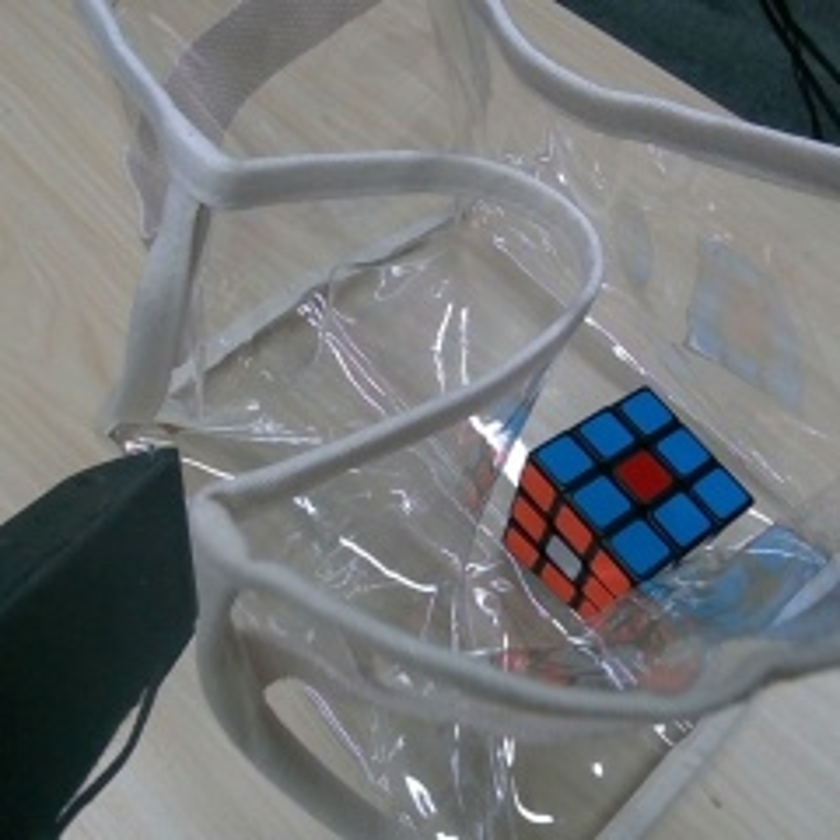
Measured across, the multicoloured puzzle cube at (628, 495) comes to 0.055 m.
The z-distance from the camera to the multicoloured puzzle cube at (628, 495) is 0.248 m.
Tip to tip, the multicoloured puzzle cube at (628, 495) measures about 0.079 m.
